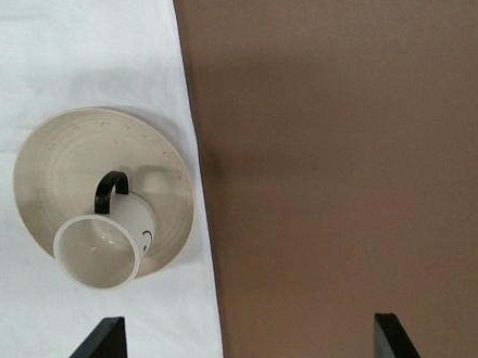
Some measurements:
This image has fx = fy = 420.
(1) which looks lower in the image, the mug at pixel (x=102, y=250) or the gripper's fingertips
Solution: The gripper's fingertips are lower in the image.
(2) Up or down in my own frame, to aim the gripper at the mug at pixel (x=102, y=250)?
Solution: Move down.
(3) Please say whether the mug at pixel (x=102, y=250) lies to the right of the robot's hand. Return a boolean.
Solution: false
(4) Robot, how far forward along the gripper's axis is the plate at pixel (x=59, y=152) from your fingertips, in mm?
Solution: 362 mm in the pointing direction.
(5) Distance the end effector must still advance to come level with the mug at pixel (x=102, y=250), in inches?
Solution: About 14.9 in, forward only.
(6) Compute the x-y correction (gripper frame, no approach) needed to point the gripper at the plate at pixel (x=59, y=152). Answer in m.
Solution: Go 0.257 m left and 0.040 m up.
